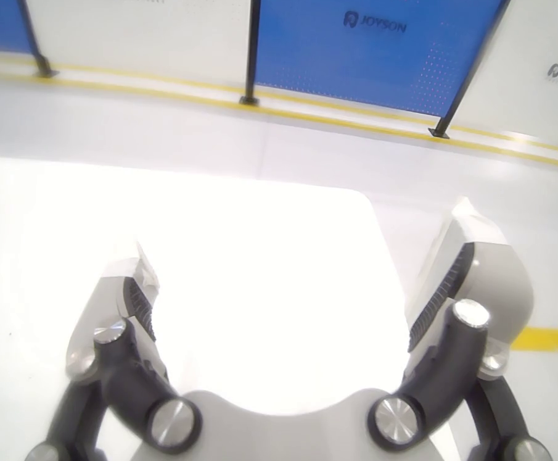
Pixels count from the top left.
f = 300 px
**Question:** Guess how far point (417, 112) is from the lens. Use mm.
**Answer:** 2048

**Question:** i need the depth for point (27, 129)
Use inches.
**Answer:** 62.7

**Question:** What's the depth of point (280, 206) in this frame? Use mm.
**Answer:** 425

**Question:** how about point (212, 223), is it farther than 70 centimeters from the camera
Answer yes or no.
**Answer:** No.

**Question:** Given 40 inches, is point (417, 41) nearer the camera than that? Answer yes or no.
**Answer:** No.

